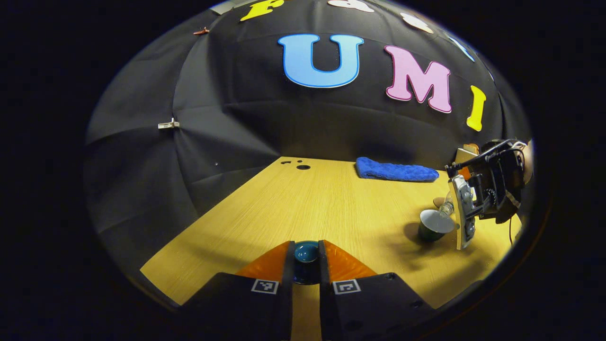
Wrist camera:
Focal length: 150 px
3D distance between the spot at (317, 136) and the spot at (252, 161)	35cm
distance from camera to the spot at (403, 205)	35cm
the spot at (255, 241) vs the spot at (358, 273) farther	the spot at (255, 241)
